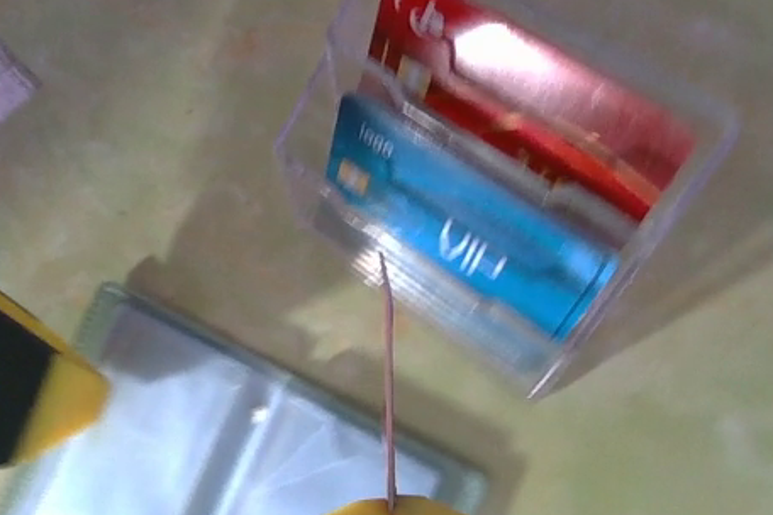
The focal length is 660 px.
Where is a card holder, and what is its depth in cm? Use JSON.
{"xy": [541, 231], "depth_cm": 17.1}
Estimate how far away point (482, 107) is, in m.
0.177
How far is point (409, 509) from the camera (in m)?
0.085
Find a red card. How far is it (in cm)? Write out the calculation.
Location: (478, 70)
Endpoints: (378, 13), (669, 180)
Size in the image = √((669 − 378)² + (180 − 13)²) = 336 px
Physical size ≈ 9.0 cm
Distance from the camera = focal length × physical size / size in the image = 660 × 9.0 / 336 = 17.7 cm
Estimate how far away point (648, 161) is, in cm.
15.8
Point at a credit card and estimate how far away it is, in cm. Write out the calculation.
Location: (504, 248)
Endpoints: (334, 139), (590, 302)
Size in the image = √((590 − 334)² + (302 − 139)²) = 303 px
Physical size ≈ 8.7 cm
Distance from the camera = focal length × physical size / size in the image = 660 × 8.7 / 303 = 19.0 cm
